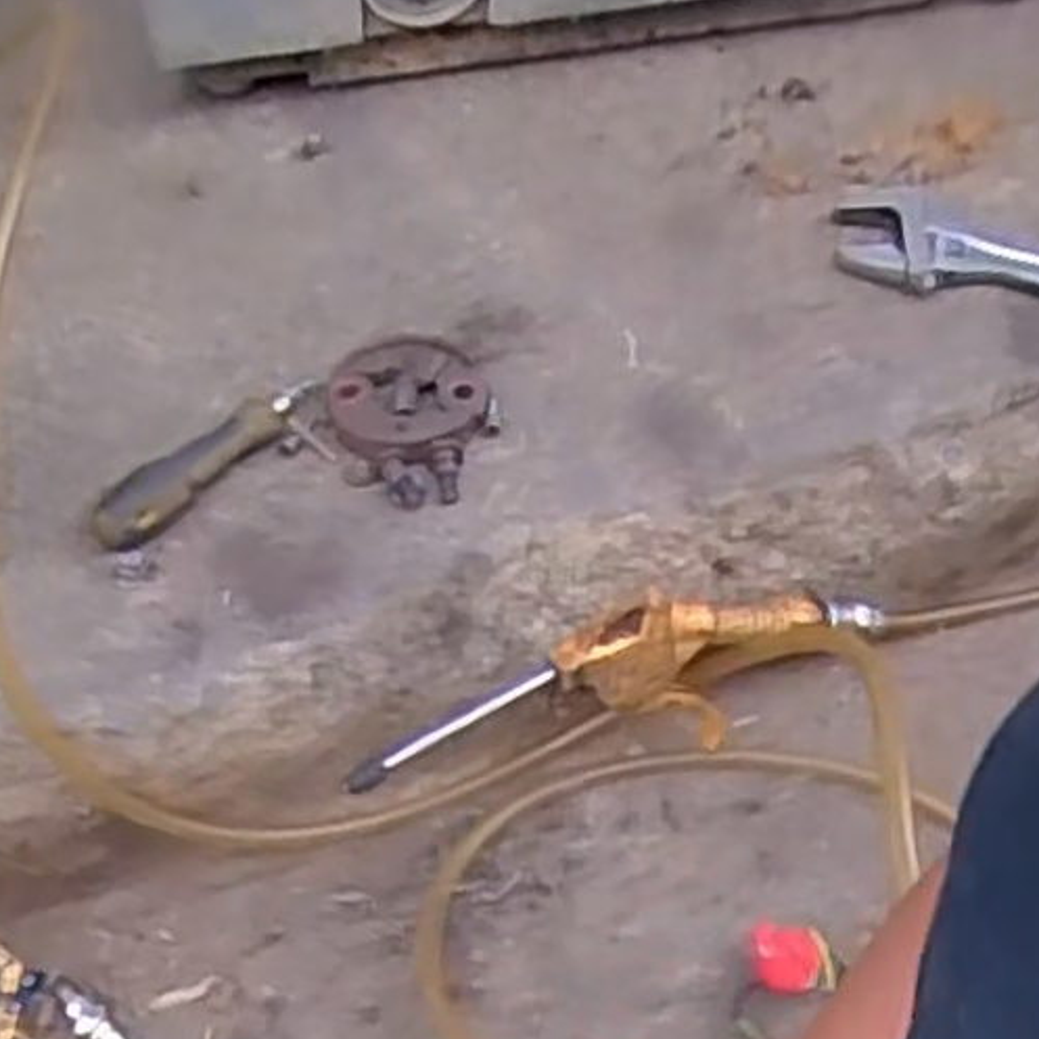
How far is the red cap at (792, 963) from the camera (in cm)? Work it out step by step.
Endpoints: (747, 958), (835, 958)
Actual span ≈ 3.7 cm
Span in the image = 835 - 747 = 88 px
Focal length ≈ 1490 px
Depth = focal length · actual span / span in the image = 1490 · 3.7 / 88 = 62.6 cm
